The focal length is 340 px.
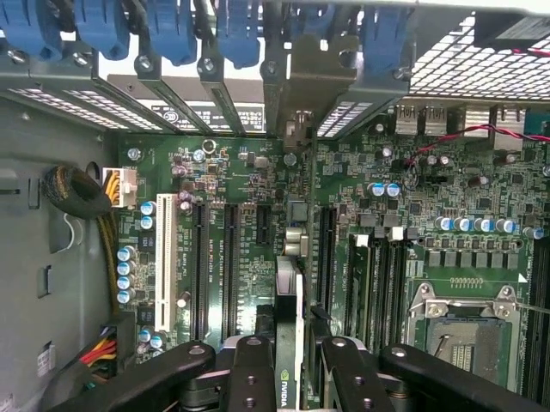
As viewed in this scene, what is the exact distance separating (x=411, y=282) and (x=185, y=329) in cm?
15.2

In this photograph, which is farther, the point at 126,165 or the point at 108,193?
the point at 126,165

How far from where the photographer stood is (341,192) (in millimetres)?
220

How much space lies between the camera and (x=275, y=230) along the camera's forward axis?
22.0 cm

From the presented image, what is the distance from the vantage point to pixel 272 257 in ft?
0.726

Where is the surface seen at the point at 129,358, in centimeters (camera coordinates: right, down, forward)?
(-9.1, 9.3, 21.0)

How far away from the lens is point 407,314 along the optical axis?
0.734 ft

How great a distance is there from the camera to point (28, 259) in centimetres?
15.1

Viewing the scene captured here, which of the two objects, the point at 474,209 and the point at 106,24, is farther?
the point at 474,209

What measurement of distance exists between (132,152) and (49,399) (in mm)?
141

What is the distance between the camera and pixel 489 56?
0.125m

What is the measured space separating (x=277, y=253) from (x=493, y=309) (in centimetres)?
14.9

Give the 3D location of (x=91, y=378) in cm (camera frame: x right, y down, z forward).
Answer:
(-9.8, 9.0, 17.9)

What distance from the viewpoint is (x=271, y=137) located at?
0.217 m

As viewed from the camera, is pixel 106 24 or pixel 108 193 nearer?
pixel 106 24

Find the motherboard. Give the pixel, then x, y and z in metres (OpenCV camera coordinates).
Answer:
(412, 197), at (0.091, -0.008, 0.220)

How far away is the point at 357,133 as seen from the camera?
0.218 m

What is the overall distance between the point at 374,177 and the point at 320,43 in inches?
5.07

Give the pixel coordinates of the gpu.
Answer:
(288,300)
